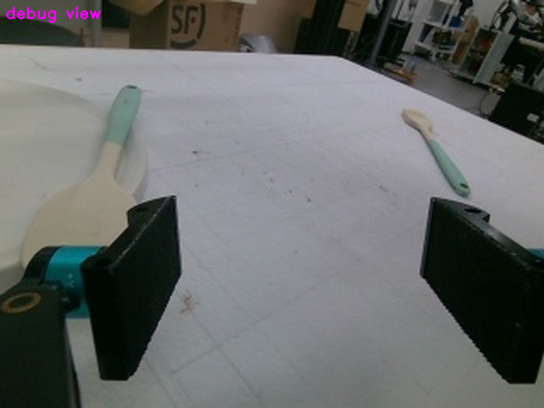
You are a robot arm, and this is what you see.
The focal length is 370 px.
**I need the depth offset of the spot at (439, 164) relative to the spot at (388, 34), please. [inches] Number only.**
-122.8

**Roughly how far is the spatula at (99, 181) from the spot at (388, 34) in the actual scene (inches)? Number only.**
151.2

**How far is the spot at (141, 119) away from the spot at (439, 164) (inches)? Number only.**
10.8

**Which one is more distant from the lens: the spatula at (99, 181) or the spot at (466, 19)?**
spot at (466, 19)

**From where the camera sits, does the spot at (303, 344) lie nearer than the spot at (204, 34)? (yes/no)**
Yes

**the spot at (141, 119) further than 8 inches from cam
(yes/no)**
Yes

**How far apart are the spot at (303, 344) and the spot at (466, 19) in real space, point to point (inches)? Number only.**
217.1

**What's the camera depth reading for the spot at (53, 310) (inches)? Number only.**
2.3

